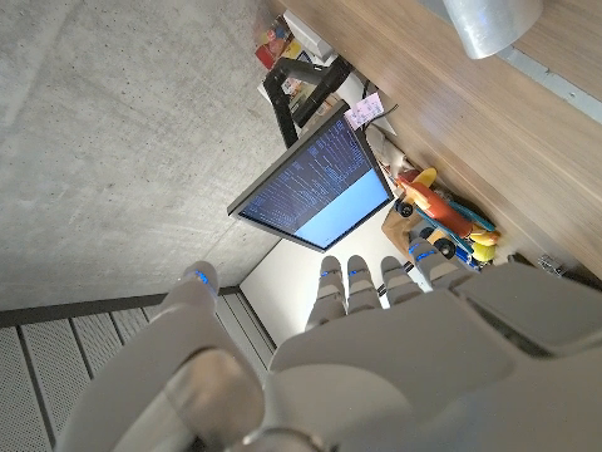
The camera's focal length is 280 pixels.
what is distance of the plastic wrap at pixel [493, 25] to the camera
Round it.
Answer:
0.19 metres.
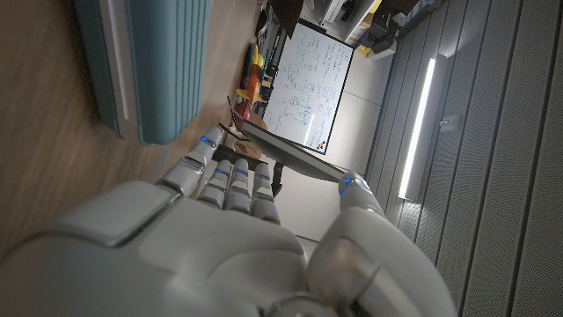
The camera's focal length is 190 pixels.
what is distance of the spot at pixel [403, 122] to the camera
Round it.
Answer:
2.05 metres.
